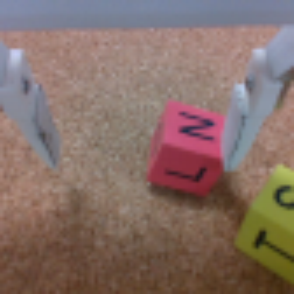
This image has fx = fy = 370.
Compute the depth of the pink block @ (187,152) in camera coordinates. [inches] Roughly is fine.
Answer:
~7 in
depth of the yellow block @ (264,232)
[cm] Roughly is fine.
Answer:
~17 cm
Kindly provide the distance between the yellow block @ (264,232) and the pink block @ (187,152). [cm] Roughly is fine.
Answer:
~5 cm
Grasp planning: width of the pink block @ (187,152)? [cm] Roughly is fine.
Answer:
~3 cm
